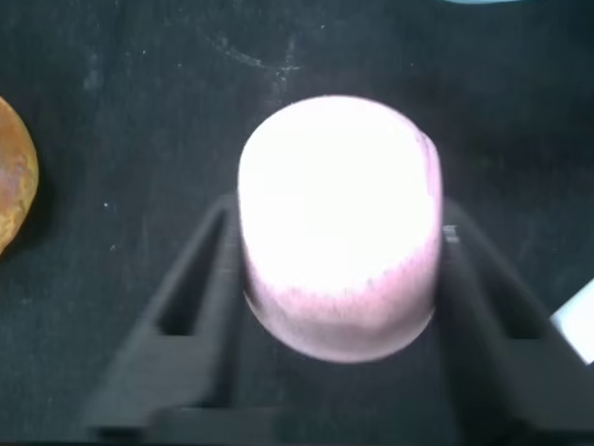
If you stretched a string from the spot at <70, 177> straight to the pale pink round bun at <338, 221>, how long would it be? Answer: 10.6cm
Depth of the pale pink round bun at <338, 221> from the viewer? Answer: 9.1cm
Could you estimate how far the spot at <52, 193> is from the camera? Answer: 14.9cm
The spot at <75, 348> — depth? Answer: 16.1cm
Measure the spot at <75, 348> to the spot at <333, 407>, straight line. Answer: 10.1cm
Distance, the spot at <106, 273> to the spot at <155, 68>? Answer: 7.5cm
